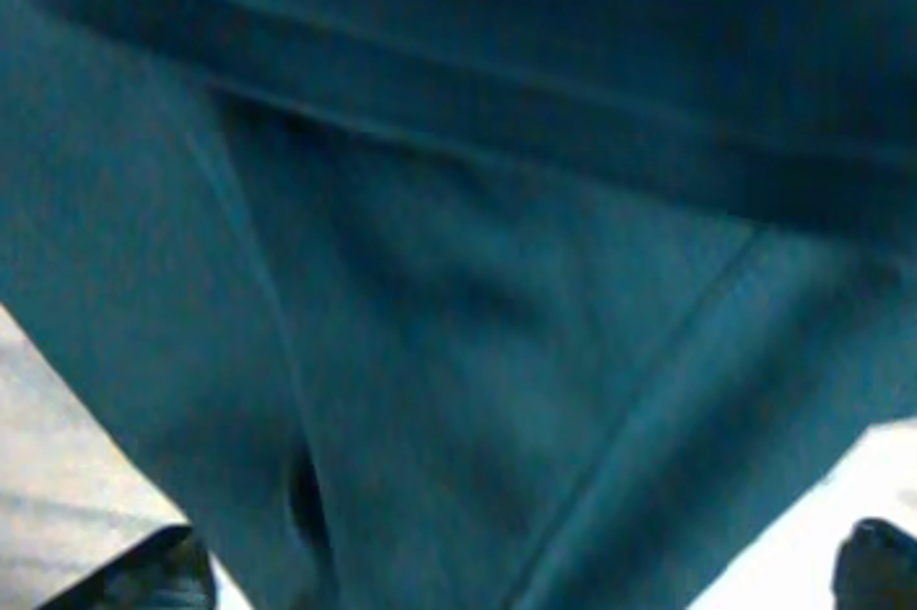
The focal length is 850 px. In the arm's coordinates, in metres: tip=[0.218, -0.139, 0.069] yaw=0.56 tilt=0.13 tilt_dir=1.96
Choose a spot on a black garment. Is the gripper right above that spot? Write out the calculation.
Black garment: pixel (481, 250)
Where the gripper would land: (514, 321)
Error right in the picture ≈ -0.007 m
Error up in the picture ≈ 0.014 m
Picture right, in the arm's axes = (cos(yaw), sin(yaw)) = (cos(0.56), sin(0.56)) = (0.847, 0.531)
Picture up, in the arm's axes = (-sin(yaw), cos(yaw)) = (-0.531, 0.847)
Move = error right × picture right + error up × picture up = -0.007 × (0.847, 0.531) + 0.014 × (-0.531, 0.847) = (-0.013, 0.008) m
Target = tip + move = (0.218, -0.139) + (-0.013, 0.008) = (0.205, -0.131) m
Distance to move = √((-0.013)² + 0.008²) = 0.015 m
Lined up (within 0.02 m)? 0.015 < 0.02, so yes
